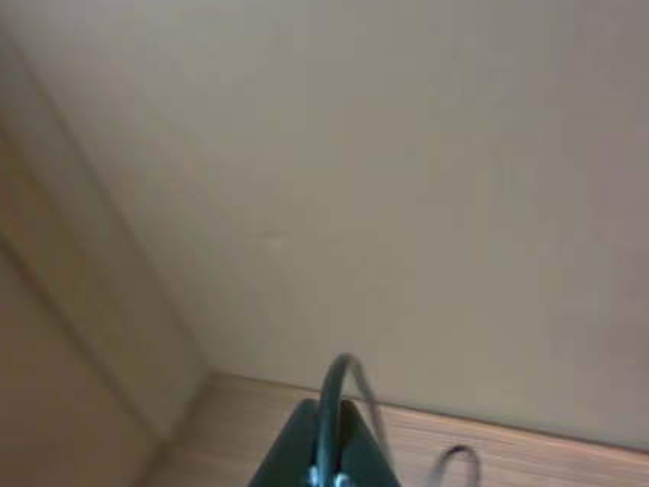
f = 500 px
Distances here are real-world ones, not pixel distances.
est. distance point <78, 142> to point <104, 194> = 6 centimeters.
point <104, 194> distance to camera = 49 centimeters.
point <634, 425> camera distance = 45 centimeters.
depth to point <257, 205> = 43 centimeters.
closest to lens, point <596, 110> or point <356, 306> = Point <596, 110>.
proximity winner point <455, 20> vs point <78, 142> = Point <455, 20>.
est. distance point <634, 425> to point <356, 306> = 28 centimeters.
